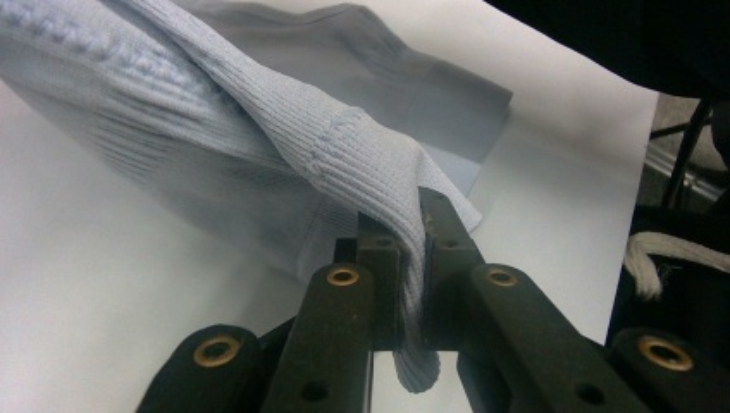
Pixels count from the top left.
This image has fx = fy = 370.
* **point [333, 172] vs point [247, 47] farther:** Point [247, 47]
* **distance between point [61, 166] and point [453, 253]:** 22 cm
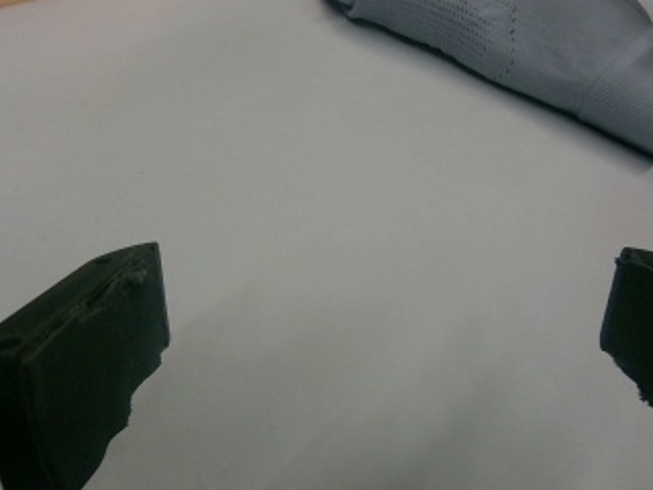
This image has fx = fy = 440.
* **point [519, 252] vs point [49, 23] farther:** Point [49, 23]
* **distance between point [449, 382] and point [519, 252]:** 7 cm
